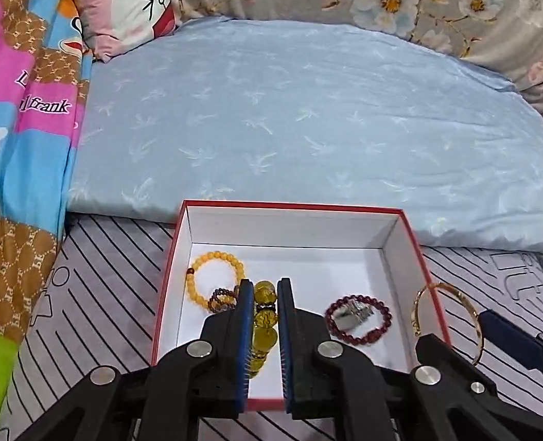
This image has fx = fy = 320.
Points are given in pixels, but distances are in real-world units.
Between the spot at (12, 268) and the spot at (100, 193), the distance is 0.151 metres.
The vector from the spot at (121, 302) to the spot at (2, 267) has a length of 0.173 metres.
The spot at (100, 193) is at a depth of 0.329 metres.
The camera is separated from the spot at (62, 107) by 0.379 metres.
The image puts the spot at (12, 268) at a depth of 0.281 metres.
